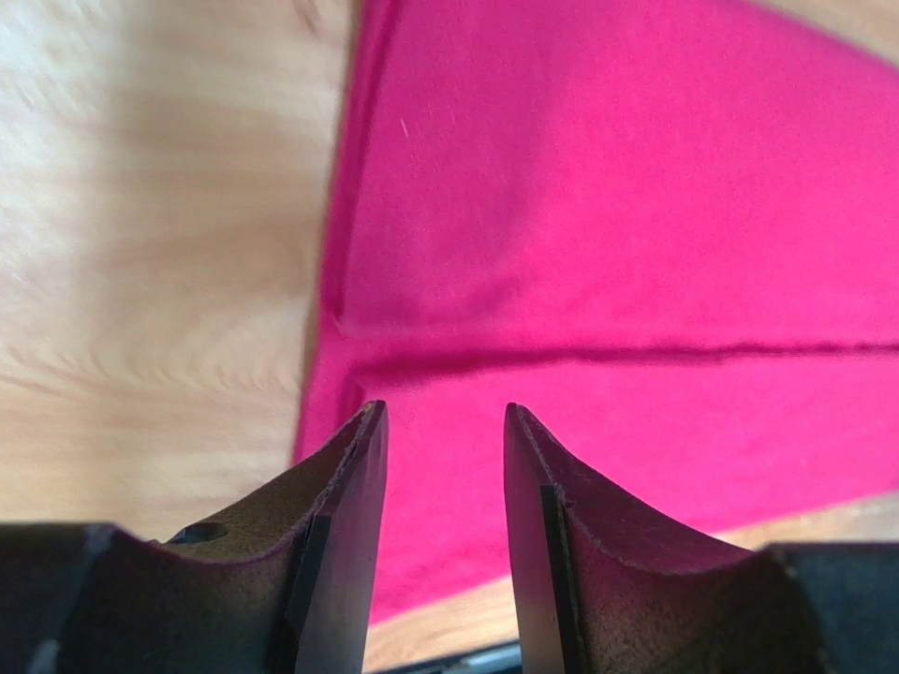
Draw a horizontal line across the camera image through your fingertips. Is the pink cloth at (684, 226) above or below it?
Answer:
In the camera image, the pink cloth at (684, 226) is above the fingertips.
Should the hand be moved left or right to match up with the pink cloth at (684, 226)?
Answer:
Should be right.
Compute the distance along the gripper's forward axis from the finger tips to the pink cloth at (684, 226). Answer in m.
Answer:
Approximately 0.088 m.
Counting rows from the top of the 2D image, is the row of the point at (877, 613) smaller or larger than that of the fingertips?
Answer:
The row number is larger for the point at (877, 613).
